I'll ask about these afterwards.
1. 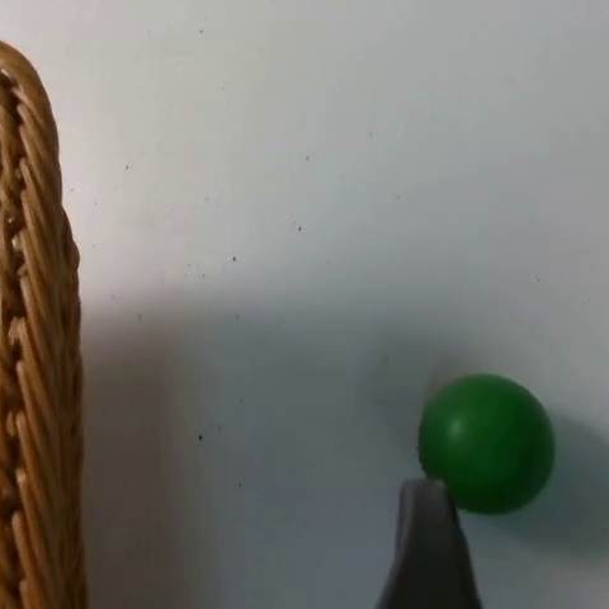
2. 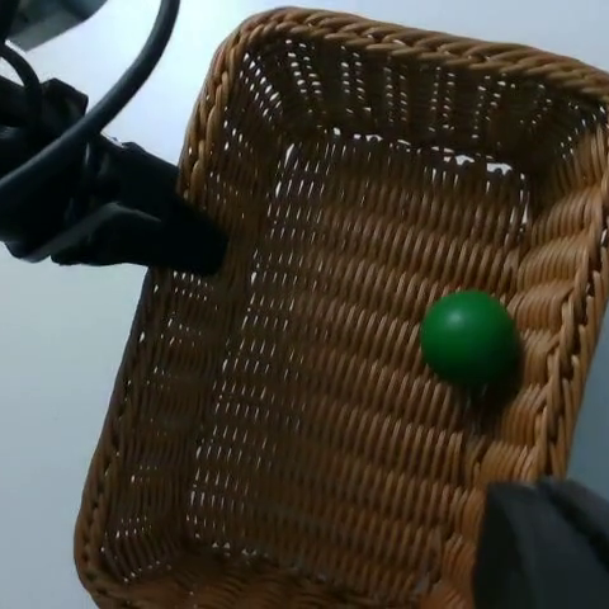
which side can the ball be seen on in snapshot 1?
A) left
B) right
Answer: B
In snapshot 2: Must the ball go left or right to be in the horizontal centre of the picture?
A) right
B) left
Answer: B
